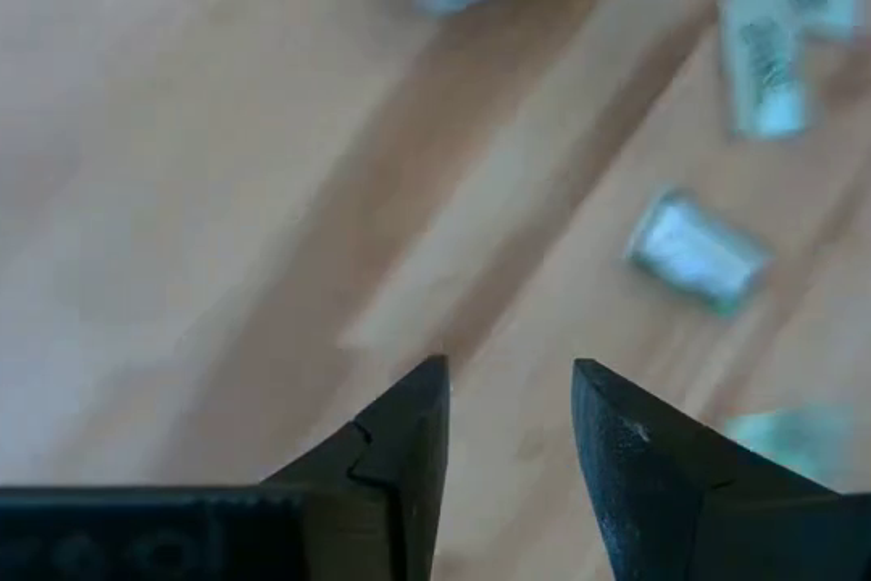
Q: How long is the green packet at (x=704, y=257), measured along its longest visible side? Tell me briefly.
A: It's about 56 mm long.
